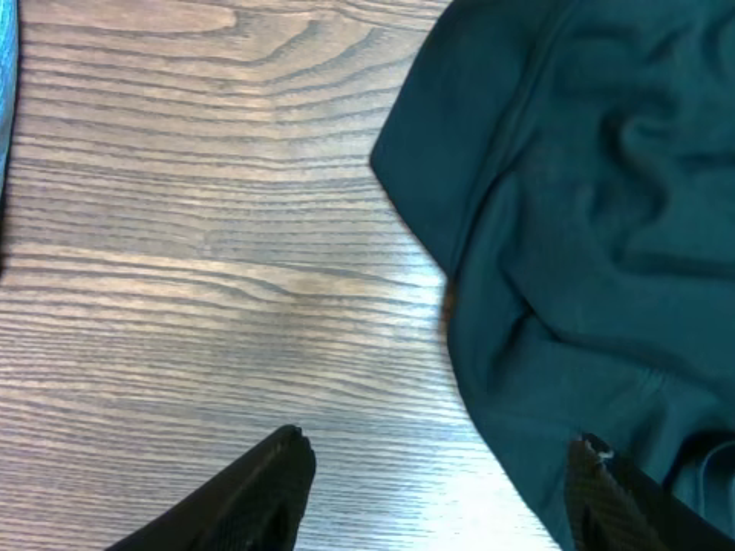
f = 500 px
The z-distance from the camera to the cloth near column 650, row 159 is 25 cm.
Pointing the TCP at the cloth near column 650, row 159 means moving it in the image up.
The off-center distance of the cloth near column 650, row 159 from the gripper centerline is 11 cm to the right.
